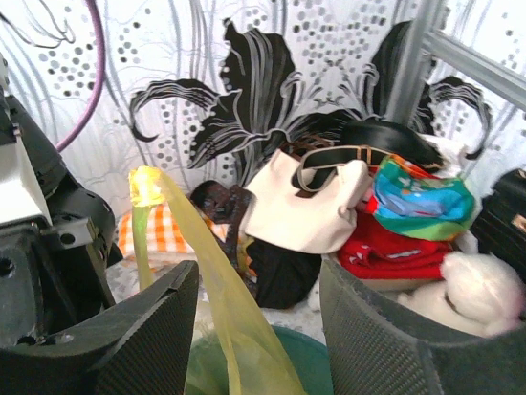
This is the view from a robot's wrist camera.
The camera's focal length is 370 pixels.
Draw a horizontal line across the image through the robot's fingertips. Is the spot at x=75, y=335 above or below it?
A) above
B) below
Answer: B
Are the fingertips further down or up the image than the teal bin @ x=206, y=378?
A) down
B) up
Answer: B
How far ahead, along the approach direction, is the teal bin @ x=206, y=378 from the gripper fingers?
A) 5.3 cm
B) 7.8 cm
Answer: A
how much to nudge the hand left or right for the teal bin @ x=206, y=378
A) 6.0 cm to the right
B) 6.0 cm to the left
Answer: B
